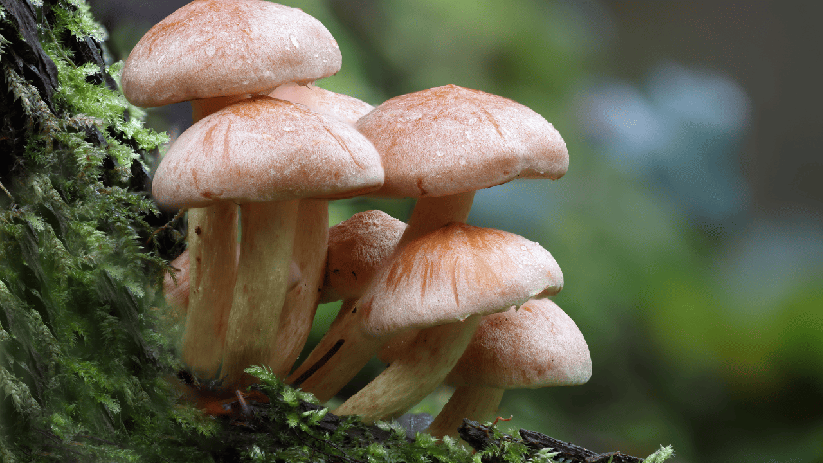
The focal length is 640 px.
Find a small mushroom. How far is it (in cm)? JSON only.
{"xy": [425, 304], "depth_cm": 13.1}
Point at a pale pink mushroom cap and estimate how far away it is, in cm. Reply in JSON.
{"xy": [266, 157], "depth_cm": 12.1}
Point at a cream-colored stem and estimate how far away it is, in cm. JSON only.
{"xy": [258, 287], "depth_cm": 14.9}
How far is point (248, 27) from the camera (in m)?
0.14
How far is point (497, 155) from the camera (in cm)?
13.4
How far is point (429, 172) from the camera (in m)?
0.13
